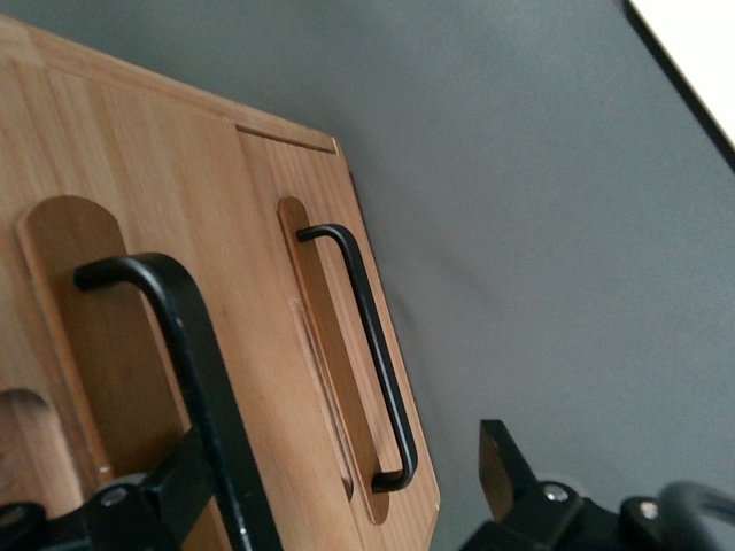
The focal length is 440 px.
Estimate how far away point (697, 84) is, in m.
0.30
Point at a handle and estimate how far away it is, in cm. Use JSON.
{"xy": [394, 481], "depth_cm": 25.5}
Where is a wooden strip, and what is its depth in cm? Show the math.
Pixel: (292, 212)
Edge pixels: (286, 197), (382, 521)
Span in pixels = √((382 − 286)² + (521 − 197)²) = 338 px
Real span ≈ 19.9 cm
Depth = focal length × real span ÷ span in pixels = 440 × 19.9 ÷ 338 = 25.9 cm
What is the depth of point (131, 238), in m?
0.15
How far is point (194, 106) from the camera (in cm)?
20.1
